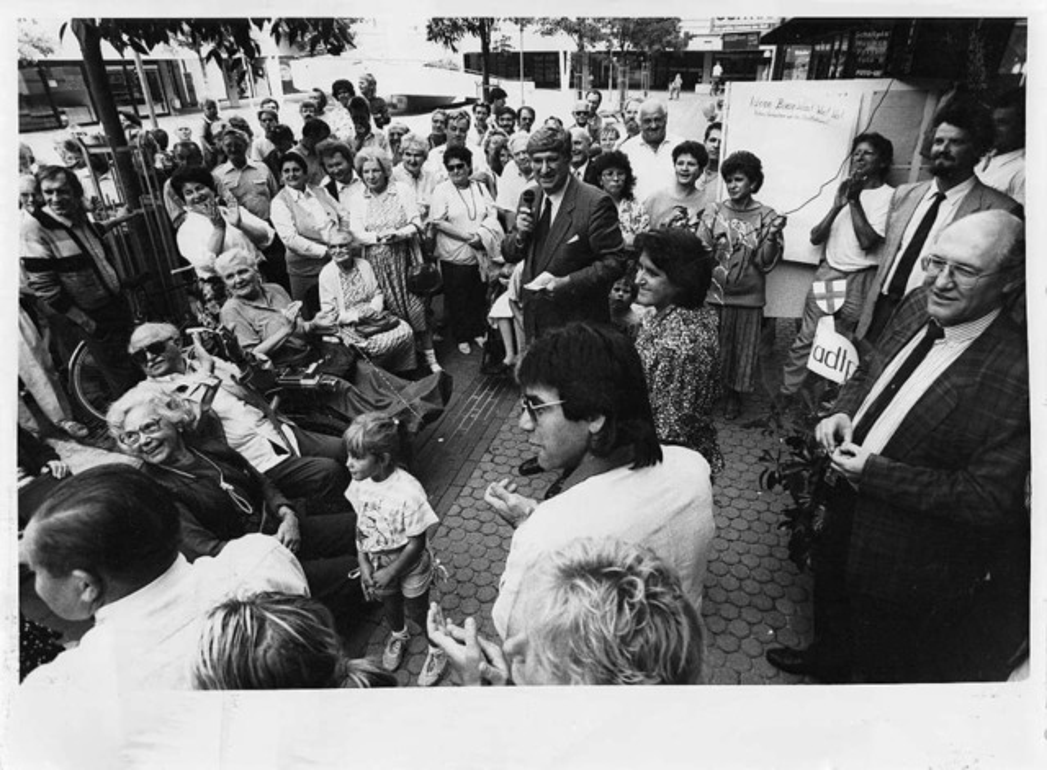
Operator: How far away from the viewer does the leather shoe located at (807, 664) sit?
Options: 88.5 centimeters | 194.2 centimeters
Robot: 194.2 centimeters
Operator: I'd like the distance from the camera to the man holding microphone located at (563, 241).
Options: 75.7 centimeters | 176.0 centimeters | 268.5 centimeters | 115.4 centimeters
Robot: 268.5 centimeters
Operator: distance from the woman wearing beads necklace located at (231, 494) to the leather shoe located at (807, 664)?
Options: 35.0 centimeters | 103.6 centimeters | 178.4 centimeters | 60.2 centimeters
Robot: 178.4 centimeters
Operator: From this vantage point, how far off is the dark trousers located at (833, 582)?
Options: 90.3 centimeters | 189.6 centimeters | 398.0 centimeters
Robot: 189.6 centimeters
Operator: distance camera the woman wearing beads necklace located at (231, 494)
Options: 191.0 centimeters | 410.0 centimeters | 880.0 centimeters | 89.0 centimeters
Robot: 191.0 centimeters
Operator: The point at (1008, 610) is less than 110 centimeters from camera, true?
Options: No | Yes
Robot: No
